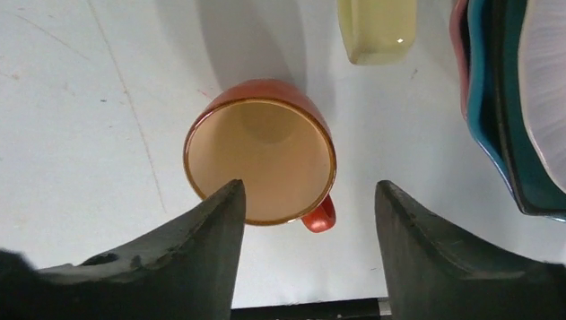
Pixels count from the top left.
Operator: Give an estimate of the distance between the spot at pixel column 22, row 69 and the orange mug seen at column 260, row 155.
Robot: 5.2 in
Operator: Please report the distance between the lens and the orange mug seen at column 260, row 155.
Robot: 7.5 in
Operator: distance camera the spot at pixel column 193, row 274
Robot: 3.5 in
